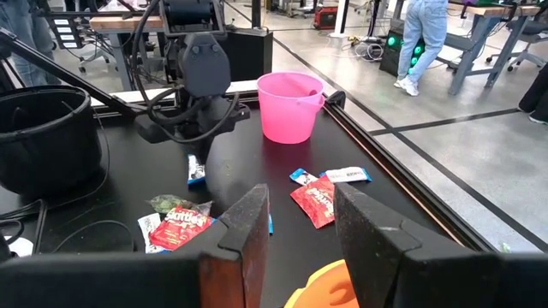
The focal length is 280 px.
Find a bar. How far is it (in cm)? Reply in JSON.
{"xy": [196, 169], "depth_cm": 51.2}
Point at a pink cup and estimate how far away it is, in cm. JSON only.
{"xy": [289, 104], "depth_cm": 54.2}
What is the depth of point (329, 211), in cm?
43.9
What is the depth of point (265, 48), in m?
2.71
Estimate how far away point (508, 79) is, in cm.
348.0
